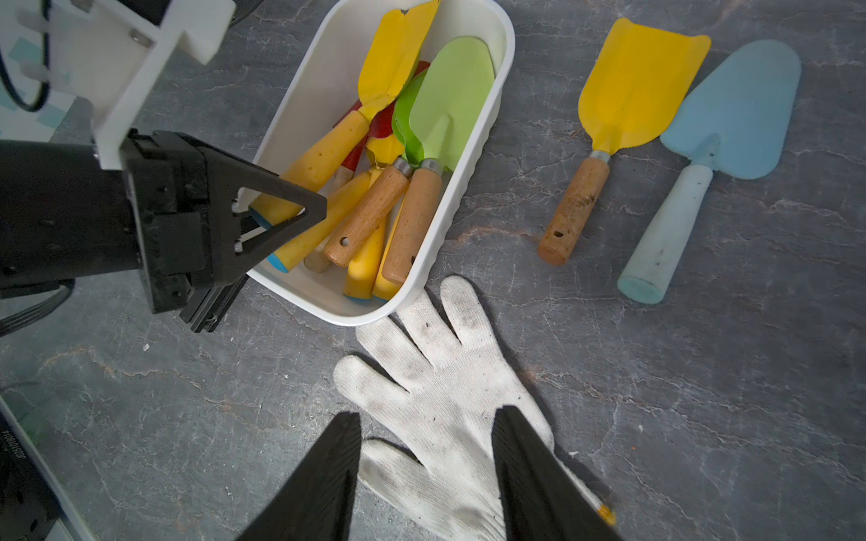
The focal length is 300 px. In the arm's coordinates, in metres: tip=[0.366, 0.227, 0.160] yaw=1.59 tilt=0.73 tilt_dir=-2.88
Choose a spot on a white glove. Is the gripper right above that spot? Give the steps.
White glove: at (422, 357)
Where the gripper would land: (468, 380)
Gap right in the image ≈ -0.036 m
Gap up in the image ≈ 0.015 m
Image right, in the arm's axes = (cos(yaw), sin(yaw)) = (cos(1.59), sin(1.59)) = (-0.019, 1.000)
Image up, in the arm's axes = (-sin(yaw), cos(yaw)) = (-1.000, -0.019)
Move = gap right * image right + gap up * image up = -0.036 * (-0.019, 1.000) + 0.015 * (-1.000, -0.019) = (-0.014, -0.036) m
Goal = tip + move = (0.366, 0.227) + (-0.014, -0.036) = (0.352, 0.191) m
Distance to move = sqrt((-0.014)^2 + (-0.036)^2) = 0.039 m
Lined up (within 0.02 m)? 0.039 >= 0.02, so no
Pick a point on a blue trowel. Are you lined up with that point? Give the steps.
Blue trowel: at (731, 118)
Where the gripper would land: (468, 380)
Gap right in the image ≈ 0.194 m
Gap up in the image ≈ 0.172 m
Image right, in the arm's axes = (cos(yaw), sin(yaw)) = (cos(1.59), sin(1.59)) = (-0.019, 1.000)
Image up, in the arm's axes = (-sin(yaw), cos(yaw)) = (-1.000, -0.019)
Move = gap right * image right + gap up * image up = 0.194 * (-0.019, 1.000) + 0.172 * (-1.000, -0.019) = (-0.176, 0.191) m
Goal = tip + move = (0.366, 0.227) + (-0.176, 0.191) = (0.190, 0.418) m
Distance to move = sqrt((-0.176)^2 + 0.191^2) = 0.260 m
Lined up (within 0.02 m)? 0.260 >= 0.02, so no
